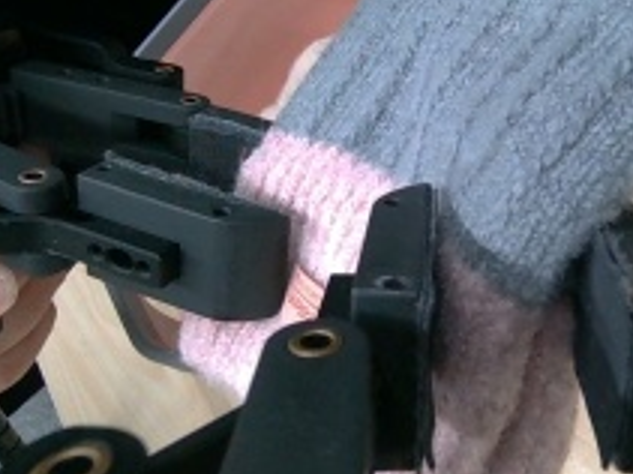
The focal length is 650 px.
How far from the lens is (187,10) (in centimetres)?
35.8

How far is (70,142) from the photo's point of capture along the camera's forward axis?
0.596 ft

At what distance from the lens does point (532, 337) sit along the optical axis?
91mm

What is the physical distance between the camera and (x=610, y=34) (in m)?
0.09

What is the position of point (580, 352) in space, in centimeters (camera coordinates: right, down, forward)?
(3.7, 1.6, 8.8)

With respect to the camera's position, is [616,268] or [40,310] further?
[40,310]

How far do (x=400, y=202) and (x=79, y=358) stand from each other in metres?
0.39

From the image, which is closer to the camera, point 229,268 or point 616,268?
point 616,268

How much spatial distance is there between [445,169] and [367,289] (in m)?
0.04

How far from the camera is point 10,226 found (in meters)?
0.13

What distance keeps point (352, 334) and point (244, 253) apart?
2.28 inches

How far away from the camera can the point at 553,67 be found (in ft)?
0.30

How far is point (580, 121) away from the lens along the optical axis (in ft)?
0.28

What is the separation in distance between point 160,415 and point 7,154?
263 mm

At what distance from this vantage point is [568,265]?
87 millimetres

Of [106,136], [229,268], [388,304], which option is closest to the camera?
[388,304]

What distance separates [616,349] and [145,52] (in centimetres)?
33.2

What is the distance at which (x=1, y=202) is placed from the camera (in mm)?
130

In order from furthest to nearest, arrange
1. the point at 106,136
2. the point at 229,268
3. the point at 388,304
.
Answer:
the point at 106,136 → the point at 229,268 → the point at 388,304

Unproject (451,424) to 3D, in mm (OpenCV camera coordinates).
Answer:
(19, 26, 90)

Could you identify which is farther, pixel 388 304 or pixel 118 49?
pixel 118 49

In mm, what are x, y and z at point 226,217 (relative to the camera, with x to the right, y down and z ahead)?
(-16, -4, 123)

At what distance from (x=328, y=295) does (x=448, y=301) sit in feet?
0.06
